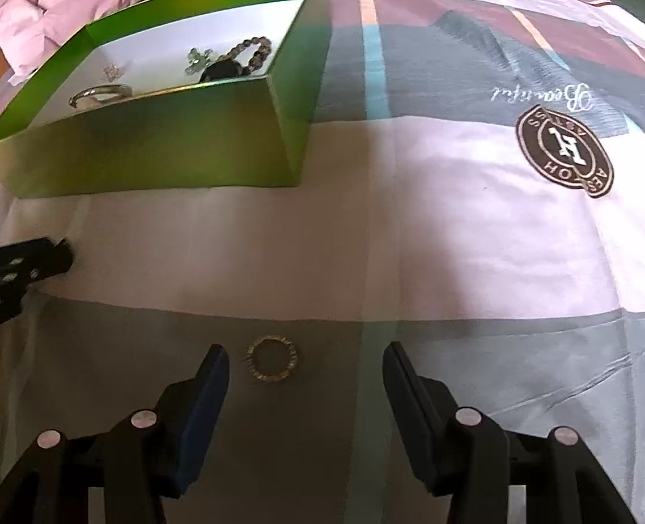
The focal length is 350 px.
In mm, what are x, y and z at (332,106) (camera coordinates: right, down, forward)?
(7, -105, 219)

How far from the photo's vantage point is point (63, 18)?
1.247 ft

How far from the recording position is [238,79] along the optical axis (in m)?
0.128

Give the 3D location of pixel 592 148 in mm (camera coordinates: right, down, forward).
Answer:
(193, -80, 183)

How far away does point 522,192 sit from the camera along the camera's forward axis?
0.172m

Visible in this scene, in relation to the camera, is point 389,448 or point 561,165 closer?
point 389,448

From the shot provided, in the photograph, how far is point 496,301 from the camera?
147 millimetres

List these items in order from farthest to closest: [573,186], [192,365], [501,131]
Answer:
[501,131] → [573,186] → [192,365]

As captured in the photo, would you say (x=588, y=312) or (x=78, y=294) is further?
(x=78, y=294)

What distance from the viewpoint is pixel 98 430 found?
0.134 meters

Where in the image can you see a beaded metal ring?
(271,357)

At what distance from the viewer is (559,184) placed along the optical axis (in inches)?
6.78

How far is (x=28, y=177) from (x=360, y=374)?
278mm

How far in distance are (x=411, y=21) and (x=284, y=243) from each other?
0.273 m

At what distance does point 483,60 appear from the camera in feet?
0.772

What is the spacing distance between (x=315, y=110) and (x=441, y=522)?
0.793 ft

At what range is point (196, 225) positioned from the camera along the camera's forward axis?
185 millimetres

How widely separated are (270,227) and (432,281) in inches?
3.36
